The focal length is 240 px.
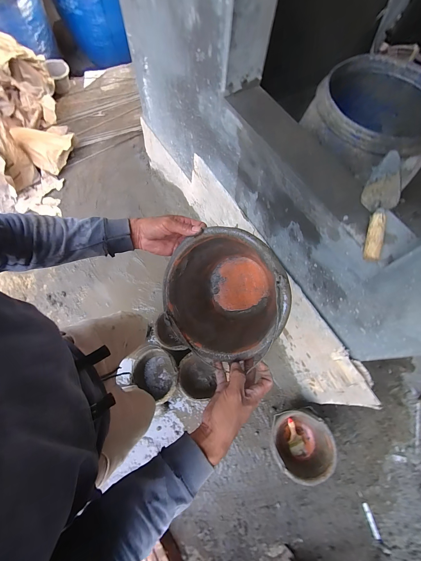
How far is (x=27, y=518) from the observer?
196mm

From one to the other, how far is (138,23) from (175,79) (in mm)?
368

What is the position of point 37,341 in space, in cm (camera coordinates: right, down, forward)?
(-23.6, 8.4, 32.3)

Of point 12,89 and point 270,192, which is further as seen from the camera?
point 12,89

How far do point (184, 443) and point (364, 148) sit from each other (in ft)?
3.070

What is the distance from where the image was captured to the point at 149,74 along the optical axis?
1.185 meters

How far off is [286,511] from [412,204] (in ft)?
7.985

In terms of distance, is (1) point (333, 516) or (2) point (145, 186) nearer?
(1) point (333, 516)

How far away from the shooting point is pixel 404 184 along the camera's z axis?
89.5cm

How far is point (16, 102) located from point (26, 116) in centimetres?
10.6

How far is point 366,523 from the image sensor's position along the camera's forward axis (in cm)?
110.5

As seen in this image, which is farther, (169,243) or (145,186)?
(145,186)

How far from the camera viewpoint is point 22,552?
0.181m

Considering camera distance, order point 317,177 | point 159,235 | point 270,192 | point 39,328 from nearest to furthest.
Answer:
point 39,328
point 159,235
point 317,177
point 270,192

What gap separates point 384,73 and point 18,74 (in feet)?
8.347

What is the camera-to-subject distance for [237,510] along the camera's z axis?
110.8 cm

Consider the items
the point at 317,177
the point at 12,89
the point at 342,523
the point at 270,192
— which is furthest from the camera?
the point at 12,89

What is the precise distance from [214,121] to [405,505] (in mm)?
1906

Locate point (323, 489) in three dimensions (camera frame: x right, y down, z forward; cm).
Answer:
(54.4, 100.9, 114.2)

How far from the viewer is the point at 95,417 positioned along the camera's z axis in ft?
1.334

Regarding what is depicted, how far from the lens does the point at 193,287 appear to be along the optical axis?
565 millimetres

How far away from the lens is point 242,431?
1.230 metres

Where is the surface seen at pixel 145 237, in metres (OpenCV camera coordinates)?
(-0.128, -0.083, 0.469)
